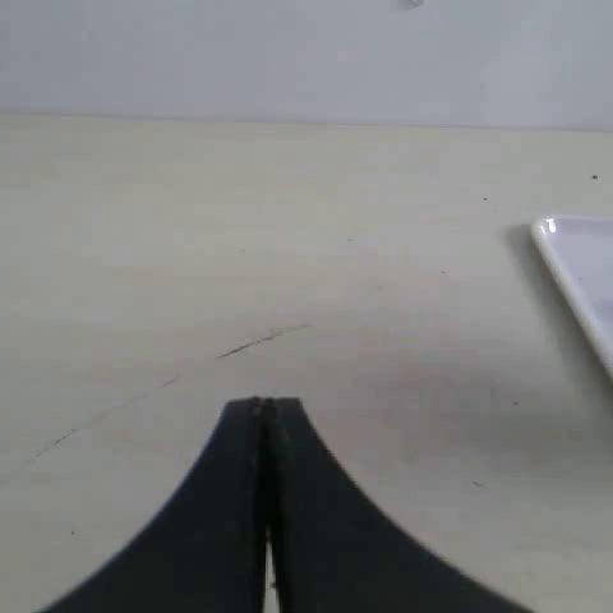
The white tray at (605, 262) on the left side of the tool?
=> Nope.
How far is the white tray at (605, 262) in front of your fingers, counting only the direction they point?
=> About 34.0 centimeters.
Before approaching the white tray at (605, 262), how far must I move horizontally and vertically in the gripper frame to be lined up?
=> 25.7 centimeters right, 8.1 centimeters down.
